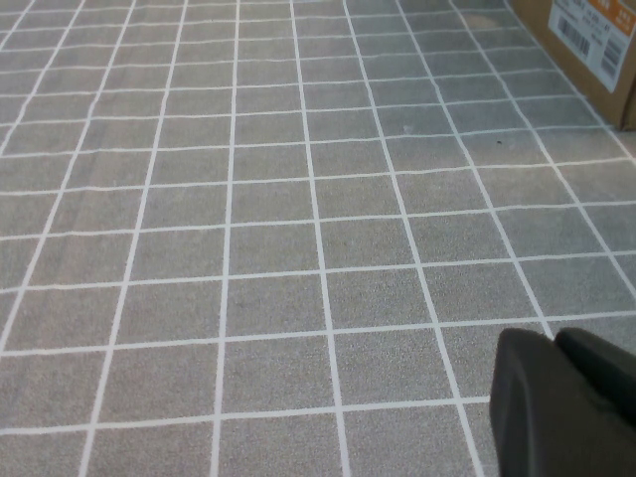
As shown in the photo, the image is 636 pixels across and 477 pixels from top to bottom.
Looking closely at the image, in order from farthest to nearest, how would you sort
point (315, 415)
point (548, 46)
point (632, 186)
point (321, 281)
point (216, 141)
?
1. point (548, 46)
2. point (216, 141)
3. point (632, 186)
4. point (321, 281)
5. point (315, 415)

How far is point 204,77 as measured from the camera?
454 mm

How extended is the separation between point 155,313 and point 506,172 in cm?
21.7

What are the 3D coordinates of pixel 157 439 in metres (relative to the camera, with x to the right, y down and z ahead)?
(-0.061, 0.073, 0.237)

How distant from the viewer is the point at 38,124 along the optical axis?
408 mm

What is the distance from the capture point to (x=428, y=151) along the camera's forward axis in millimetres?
378

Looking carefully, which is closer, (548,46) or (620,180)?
(620,180)

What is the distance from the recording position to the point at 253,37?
504mm

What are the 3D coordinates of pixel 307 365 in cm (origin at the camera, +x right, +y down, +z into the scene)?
(-0.3, 4.9, 26.1)

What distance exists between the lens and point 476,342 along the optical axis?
0.27 metres

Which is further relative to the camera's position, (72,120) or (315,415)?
(72,120)

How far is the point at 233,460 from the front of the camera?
230 millimetres

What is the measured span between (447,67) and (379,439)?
32.0 cm

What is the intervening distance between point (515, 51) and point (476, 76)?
0.05 meters

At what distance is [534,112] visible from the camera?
1.343ft

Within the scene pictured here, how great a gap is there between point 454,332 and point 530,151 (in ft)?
0.52

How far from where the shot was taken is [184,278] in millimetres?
301

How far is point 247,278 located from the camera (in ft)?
0.98

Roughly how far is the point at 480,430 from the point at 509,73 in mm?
306

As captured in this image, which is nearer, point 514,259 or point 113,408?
point 113,408

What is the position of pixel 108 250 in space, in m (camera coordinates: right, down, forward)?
(-0.108, -0.001, 0.317)

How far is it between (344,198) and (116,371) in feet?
0.51

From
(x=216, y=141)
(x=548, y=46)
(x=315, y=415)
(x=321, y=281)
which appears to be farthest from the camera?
(x=548, y=46)
